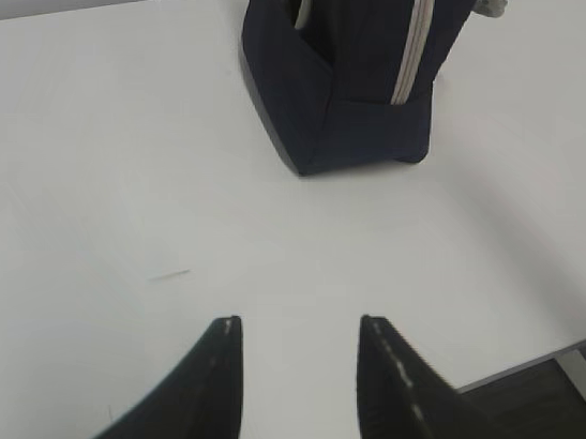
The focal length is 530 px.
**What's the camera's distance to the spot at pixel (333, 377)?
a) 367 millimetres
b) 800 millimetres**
a)

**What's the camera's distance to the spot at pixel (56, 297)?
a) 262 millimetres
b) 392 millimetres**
b)

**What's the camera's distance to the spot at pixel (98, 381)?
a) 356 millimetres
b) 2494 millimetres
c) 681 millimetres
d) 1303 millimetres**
a)

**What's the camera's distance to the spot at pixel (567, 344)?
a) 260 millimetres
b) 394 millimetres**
b)

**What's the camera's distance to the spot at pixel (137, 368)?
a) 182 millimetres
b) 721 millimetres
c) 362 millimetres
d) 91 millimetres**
c)

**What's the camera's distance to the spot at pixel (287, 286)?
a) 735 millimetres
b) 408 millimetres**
b)

